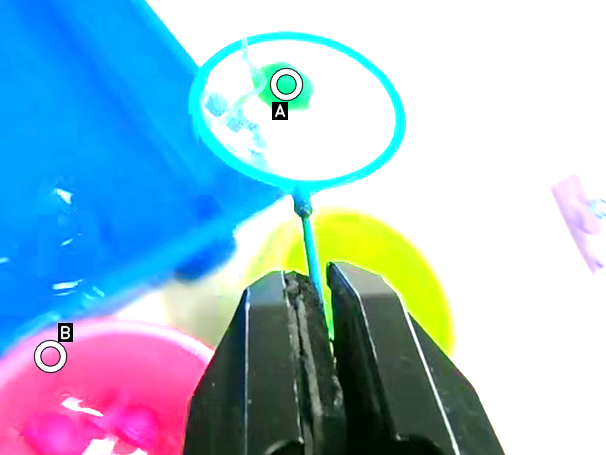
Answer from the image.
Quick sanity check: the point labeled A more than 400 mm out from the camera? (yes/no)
No.

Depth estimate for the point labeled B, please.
173 mm.

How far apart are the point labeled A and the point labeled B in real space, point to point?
131 mm.

